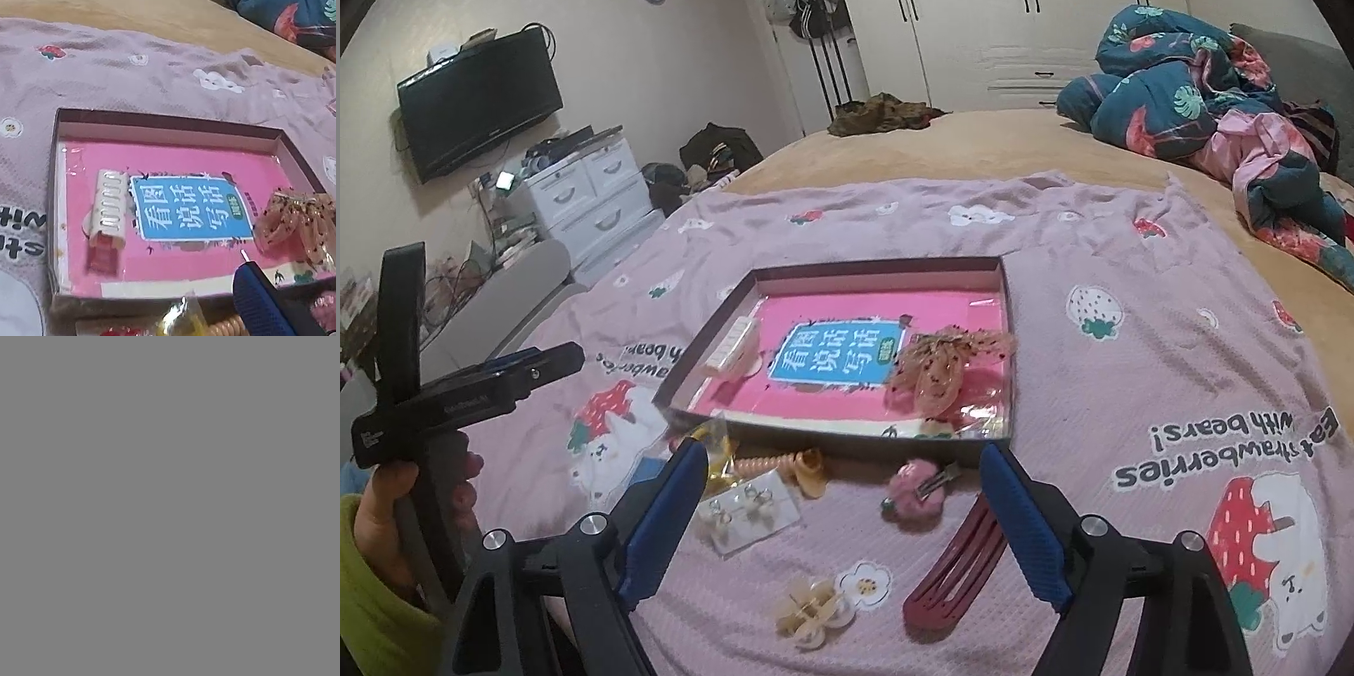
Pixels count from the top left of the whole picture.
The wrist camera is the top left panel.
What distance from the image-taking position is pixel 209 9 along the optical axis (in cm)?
117.3

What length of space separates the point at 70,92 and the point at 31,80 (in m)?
0.059

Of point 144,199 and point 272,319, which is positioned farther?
point 144,199

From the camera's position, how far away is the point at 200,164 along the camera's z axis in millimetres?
414

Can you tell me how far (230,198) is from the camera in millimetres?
378

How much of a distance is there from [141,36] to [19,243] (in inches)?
20.00

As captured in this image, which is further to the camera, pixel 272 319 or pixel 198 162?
pixel 198 162

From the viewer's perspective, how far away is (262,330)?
92mm

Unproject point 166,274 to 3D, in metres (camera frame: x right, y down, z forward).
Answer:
(0.000, 0.090, 0.286)

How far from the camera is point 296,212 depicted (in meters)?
0.337

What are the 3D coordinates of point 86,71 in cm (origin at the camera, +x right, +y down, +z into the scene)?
(-12.0, -14.7, 50.1)

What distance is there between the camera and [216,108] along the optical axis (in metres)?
0.516

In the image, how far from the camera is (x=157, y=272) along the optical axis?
28.5 centimetres

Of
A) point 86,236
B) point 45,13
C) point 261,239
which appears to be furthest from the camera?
point 45,13

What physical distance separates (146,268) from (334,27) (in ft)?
3.563

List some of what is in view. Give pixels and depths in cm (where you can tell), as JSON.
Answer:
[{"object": "dotted orange bow", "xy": [296, 222], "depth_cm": 33.2}, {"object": "beaded bracelet", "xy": [228, 330]}, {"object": "shallow box", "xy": [296, 154], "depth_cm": 43.7}]

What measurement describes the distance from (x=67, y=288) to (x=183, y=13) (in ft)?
3.165

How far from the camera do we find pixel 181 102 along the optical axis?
0.499m
